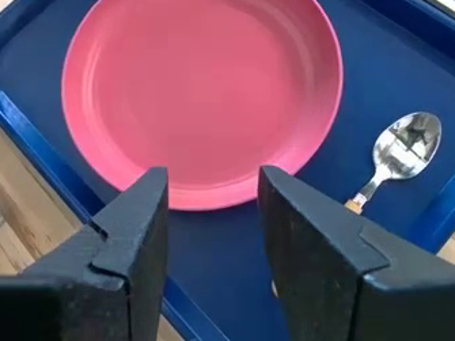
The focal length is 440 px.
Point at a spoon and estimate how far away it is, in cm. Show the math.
Position in the image: (398, 147)
Edges: (375, 145), (408, 179)
Apparent size = sqrt((408 - 375)^2 + (179 - 145)^2) = 47 px
Real size: about 3.7 cm
Depth = focal length * real size / apparent size = 440 * 3.7 / 47 = 34.6 cm
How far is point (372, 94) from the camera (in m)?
0.400
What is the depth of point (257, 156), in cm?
38.5
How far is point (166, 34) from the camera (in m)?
0.446
